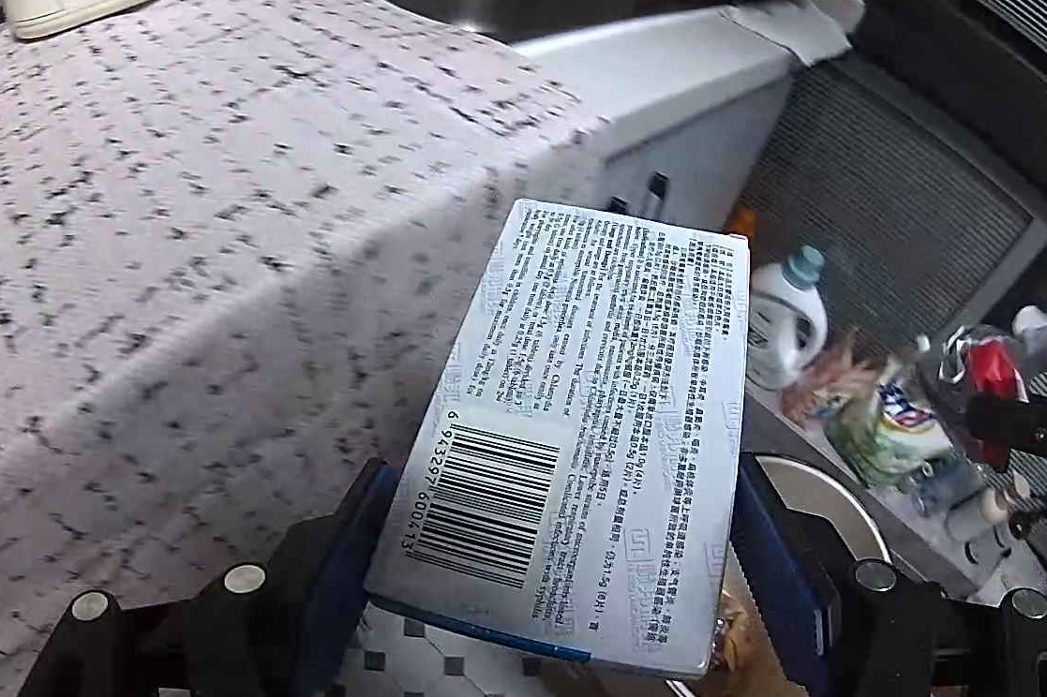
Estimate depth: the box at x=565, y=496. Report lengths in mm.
It's 101 millimetres away.
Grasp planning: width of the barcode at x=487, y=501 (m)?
0.021 metres, roughly.
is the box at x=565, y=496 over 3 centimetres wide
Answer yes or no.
yes
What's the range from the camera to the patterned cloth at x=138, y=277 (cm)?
It's about 17.7 centimetres away.
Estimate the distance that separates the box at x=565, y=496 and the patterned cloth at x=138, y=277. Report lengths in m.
About 0.184 metres apart.
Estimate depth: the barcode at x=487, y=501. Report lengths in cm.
Looks like 9.9 centimetres.
